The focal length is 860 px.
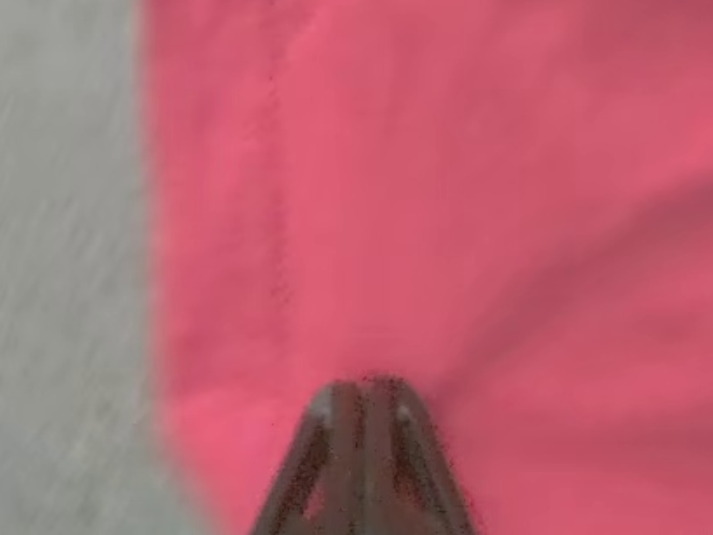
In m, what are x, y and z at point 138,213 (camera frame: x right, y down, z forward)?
(-0.039, -0.010, 0.154)

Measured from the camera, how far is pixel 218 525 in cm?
12.7

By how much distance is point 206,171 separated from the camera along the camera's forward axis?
0.479ft

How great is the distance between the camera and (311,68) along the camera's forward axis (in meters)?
0.141

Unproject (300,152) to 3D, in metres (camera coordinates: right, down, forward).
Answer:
(-0.009, -0.018, 0.136)

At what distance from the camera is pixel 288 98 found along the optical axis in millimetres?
143

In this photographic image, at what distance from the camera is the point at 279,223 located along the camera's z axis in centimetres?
13.6

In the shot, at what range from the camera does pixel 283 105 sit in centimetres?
14.3

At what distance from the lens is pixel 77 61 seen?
17.5 centimetres

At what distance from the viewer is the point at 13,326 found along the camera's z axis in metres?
0.158

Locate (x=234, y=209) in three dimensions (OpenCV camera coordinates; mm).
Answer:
(-20, -9, 141)

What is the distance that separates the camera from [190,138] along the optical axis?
5.91 inches
